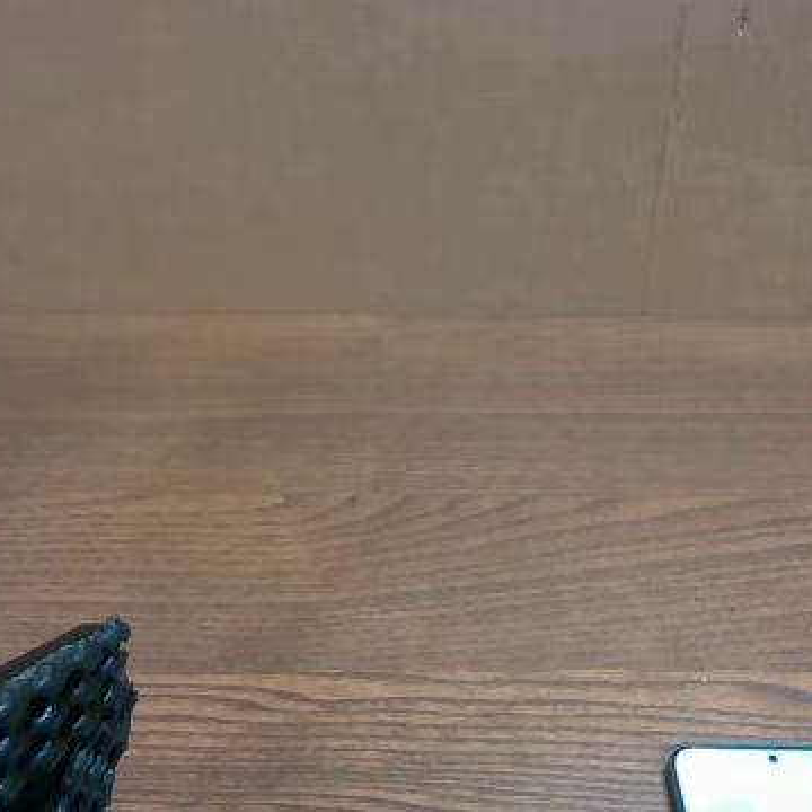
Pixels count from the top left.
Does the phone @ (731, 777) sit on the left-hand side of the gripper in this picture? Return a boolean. False
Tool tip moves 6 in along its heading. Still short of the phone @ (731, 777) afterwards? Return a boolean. False
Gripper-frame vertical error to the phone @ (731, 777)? 6.2 in down.
